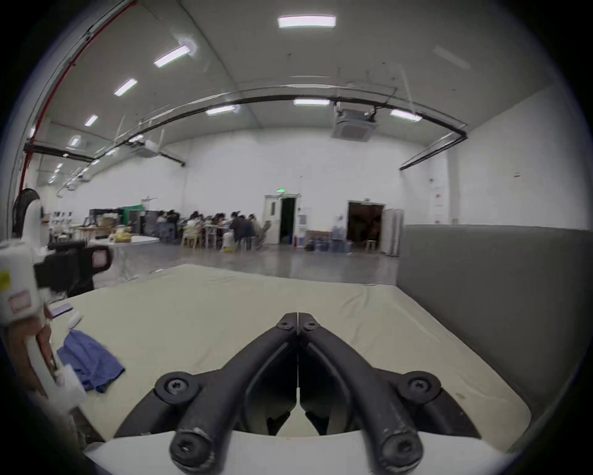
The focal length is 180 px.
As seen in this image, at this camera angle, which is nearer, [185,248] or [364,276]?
[364,276]

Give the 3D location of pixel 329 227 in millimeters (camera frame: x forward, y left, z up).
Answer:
(7163, -1352, 422)

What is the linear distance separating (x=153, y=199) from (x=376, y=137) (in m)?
12.17

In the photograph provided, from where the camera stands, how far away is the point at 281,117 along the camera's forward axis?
19.973 ft

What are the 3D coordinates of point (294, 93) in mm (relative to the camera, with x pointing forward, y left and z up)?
(4404, 51, 4622)

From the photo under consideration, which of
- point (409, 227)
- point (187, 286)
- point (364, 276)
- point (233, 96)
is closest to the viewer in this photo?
point (187, 286)

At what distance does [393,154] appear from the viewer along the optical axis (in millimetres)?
6606

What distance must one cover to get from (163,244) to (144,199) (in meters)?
5.78

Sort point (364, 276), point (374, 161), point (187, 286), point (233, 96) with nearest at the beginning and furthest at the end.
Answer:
point (187, 286) → point (364, 276) → point (233, 96) → point (374, 161)

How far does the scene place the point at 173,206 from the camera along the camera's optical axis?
7671 mm

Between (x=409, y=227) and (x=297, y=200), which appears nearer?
(x=409, y=227)

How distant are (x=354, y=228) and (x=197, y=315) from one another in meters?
7.45

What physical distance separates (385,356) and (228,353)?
55.8cm

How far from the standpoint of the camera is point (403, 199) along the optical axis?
6.75m

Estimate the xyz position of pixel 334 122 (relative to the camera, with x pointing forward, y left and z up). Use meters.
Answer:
(3.496, -0.906, 2.691)

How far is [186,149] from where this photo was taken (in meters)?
7.41

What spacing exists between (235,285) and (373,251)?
715.8 cm

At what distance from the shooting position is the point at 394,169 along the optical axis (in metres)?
6.68

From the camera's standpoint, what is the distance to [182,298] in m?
0.82

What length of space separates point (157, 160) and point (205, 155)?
3777mm

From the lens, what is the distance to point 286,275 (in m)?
3.43

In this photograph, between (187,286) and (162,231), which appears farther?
(162,231)

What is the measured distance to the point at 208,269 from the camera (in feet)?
4.73
